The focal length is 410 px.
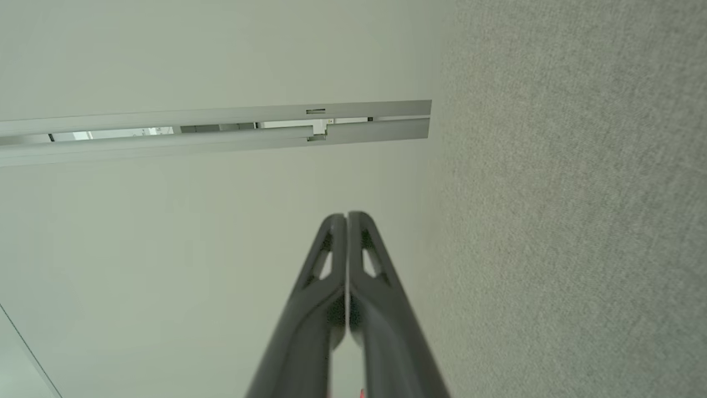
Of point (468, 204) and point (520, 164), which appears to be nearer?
point (520, 164)

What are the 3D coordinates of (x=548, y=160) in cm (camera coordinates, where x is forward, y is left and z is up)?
(22.5, -10.4, 2.0)

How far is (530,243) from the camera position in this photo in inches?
9.75

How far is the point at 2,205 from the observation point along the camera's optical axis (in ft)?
2.56

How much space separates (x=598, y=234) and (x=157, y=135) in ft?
2.40

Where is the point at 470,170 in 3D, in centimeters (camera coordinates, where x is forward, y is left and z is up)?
(33.0, -9.1, 2.3)

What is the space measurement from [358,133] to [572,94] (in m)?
0.59

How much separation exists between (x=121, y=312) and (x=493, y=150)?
982mm

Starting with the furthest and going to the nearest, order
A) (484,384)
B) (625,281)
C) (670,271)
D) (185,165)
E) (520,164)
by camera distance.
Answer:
(185,165), (484,384), (520,164), (625,281), (670,271)

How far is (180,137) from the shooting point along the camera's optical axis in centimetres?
74.2

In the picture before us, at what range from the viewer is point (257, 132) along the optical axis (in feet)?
2.48

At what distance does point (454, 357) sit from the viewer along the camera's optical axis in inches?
15.21

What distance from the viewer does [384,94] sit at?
0.74m

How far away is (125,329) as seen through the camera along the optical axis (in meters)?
0.99

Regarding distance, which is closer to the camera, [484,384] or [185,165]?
[484,384]

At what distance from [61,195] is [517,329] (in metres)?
0.86

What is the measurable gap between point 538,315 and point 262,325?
0.88 metres

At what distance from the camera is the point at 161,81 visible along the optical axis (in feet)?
2.26

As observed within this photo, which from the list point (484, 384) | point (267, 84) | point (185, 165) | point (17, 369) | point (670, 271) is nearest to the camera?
point (670, 271)

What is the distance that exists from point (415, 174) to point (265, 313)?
0.50 metres

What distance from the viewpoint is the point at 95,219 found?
82.0 cm

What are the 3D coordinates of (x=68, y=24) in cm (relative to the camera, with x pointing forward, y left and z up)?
(62.6, 45.8, 28.0)

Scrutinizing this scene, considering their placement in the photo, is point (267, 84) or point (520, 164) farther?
point (267, 84)
